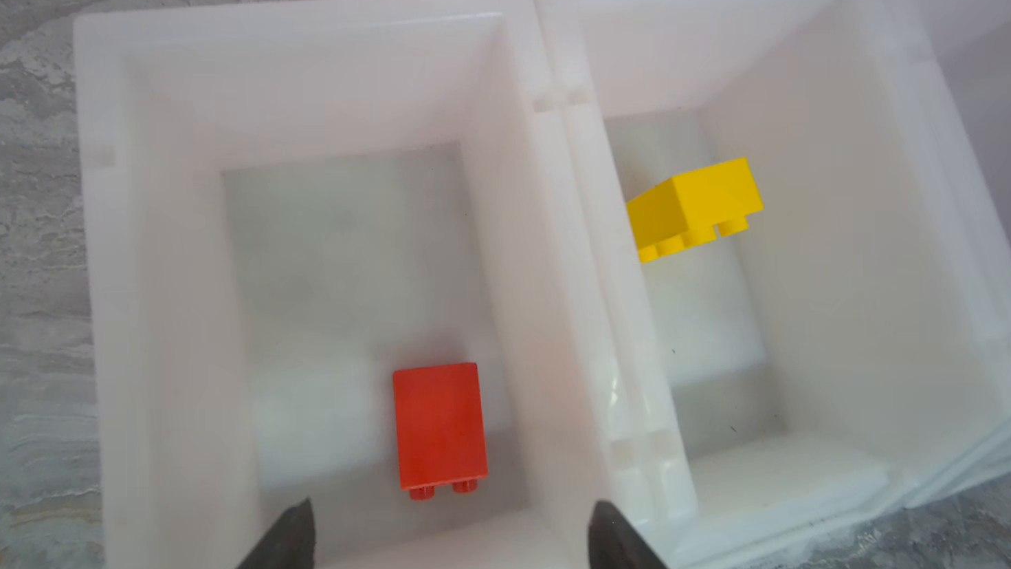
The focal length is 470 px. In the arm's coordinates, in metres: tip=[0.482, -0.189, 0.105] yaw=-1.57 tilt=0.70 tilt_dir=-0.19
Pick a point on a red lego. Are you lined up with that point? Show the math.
Red lego: at (436, 395)
Going straight down, the gripper lands at: (416, 465)
Offset right in the picture: about 0.007 m
Offset up in the picture: about 0.022 m
Picture right, in the arm's axes = (cos(yaw), sin(yaw)) = (cos(-1.57), sin(-1.57)) = (0.001, -1.000)
Picture up, in the arm's axes = (-sin(yaw), cos(yaw)) = (1.000, 0.001)
Move = offset right * picture right + offset up * picture up = 0.007 * (0.001, -1.000) + 0.022 * (1.000, 0.001) = (0.022, -0.007) m
Goal = tip + move = (0.482, -0.189) + (0.022, -0.007) = (0.504, -0.196) m
Length of the move = sqrt(0.022^2 + (-0.007)^2) = 0.023 m
Lined up (within 0.02 m)? 0.023 >= 0.02, so no
